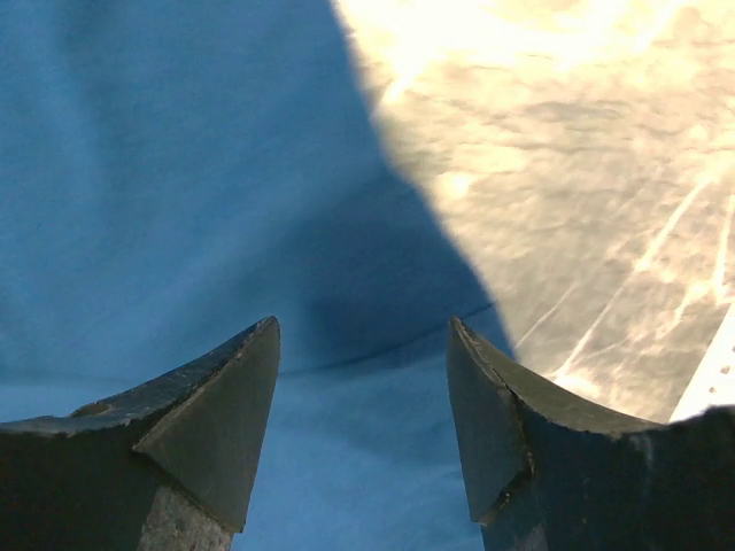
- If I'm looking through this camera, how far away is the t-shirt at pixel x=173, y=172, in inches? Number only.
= 5.9
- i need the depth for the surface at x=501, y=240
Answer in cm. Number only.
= 16.4
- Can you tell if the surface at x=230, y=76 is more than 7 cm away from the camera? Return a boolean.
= true
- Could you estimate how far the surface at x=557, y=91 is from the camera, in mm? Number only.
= 148
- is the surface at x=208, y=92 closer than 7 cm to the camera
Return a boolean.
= false
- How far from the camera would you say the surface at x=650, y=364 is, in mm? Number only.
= 186
